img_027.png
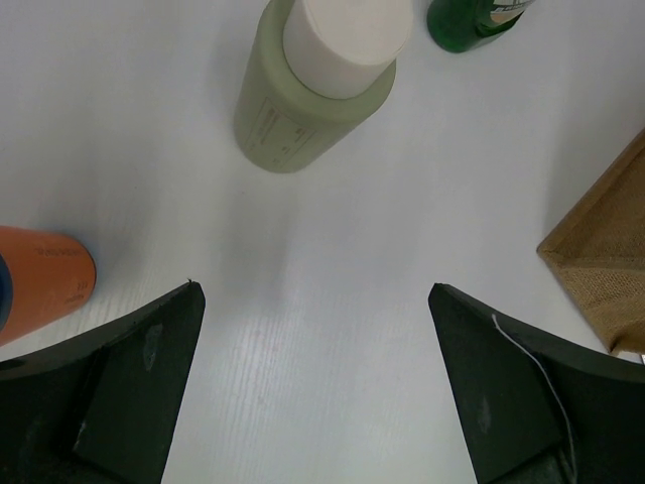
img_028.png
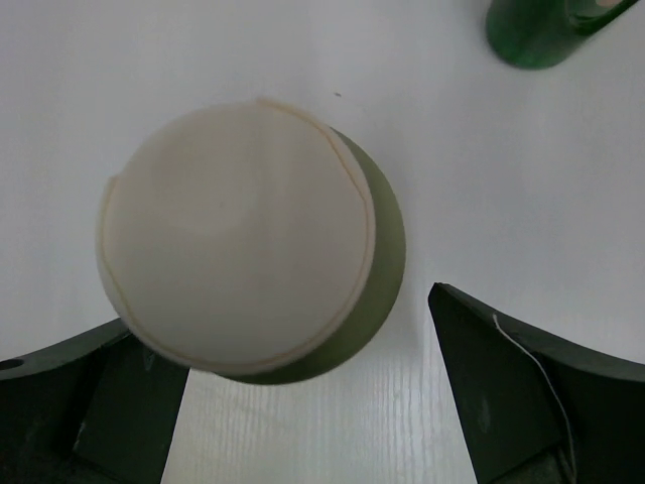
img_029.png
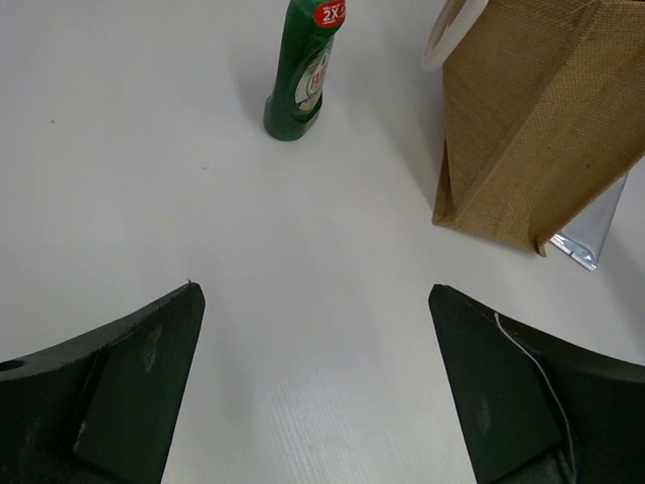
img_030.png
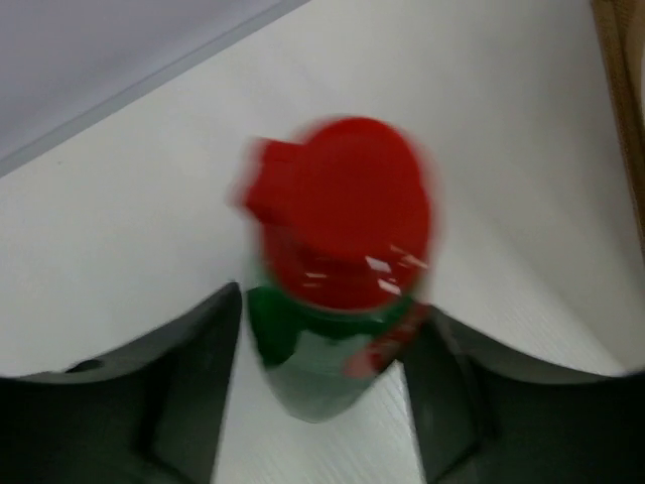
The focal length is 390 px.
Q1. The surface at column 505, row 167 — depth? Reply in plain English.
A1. In this image, the depth of the surface at column 505, row 167 is roughly 273 mm.

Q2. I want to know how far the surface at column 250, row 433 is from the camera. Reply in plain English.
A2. The depth of the surface at column 250, row 433 is 226 mm.

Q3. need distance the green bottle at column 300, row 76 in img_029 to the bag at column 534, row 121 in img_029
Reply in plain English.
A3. The straight-line distance between the green bottle at column 300, row 76 in img_029 and the bag at column 534, row 121 in img_029 is 221 mm.

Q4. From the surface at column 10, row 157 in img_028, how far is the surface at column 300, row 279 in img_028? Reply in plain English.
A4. The straight-line distance between the surface at column 10, row 157 in img_028 and the surface at column 300, row 279 in img_028 is 248 mm.

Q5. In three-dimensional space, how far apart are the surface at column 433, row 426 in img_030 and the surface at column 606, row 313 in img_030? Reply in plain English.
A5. Measured in 3D, the distance from the surface at column 433, row 426 in img_030 to the surface at column 606, row 313 in img_030 is 207 mm.

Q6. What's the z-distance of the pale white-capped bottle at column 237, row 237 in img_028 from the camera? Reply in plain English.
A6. The range from the camera to the pale white-capped bottle at column 237, row 237 in img_028 is 62 mm.

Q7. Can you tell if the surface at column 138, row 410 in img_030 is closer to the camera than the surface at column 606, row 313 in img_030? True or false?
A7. true

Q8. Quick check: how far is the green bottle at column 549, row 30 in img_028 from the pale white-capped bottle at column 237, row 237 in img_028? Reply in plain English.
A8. Going straight from the green bottle at column 549, row 30 in img_028 to the pale white-capped bottle at column 237, row 237 in img_028 covers 197 mm.

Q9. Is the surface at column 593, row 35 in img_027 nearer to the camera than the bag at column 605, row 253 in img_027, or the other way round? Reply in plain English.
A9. Comparing the bag at column 605, row 253 in img_027 and the surface at column 593, row 35 in img_027, the smaller distance from the camera belongs to the bag at column 605, row 253 in img_027.

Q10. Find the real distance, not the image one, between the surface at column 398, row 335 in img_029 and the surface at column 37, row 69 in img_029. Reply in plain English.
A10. A string stretched from the surface at column 398, row 335 in img_029 to the surface at column 37, row 69 in img_029 would measure 485 mm.

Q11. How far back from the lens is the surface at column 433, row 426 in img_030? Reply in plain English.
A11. The camera sees the surface at column 433, row 426 in img_030 at a depth of 101 mm.

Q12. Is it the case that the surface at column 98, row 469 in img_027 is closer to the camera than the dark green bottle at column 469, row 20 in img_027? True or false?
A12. true

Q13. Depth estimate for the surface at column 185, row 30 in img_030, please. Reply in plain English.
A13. The distance from the camera to the surface at column 185, row 30 in img_030 is 294 mm.

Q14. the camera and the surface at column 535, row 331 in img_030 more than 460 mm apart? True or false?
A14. false

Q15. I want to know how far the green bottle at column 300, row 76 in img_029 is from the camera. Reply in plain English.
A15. The camera sees the green bottle at column 300, row 76 in img_029 at a depth of 382 mm.

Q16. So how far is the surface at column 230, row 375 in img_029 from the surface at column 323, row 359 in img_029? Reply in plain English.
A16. The actual distance between the surface at column 230, row 375 in img_029 and the surface at column 323, row 359 in img_029 is close to 87 mm.

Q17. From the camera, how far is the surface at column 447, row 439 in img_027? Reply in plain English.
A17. In camera coordinates, the surface at column 447, row 439 in img_027 has a depth of 332 mm.

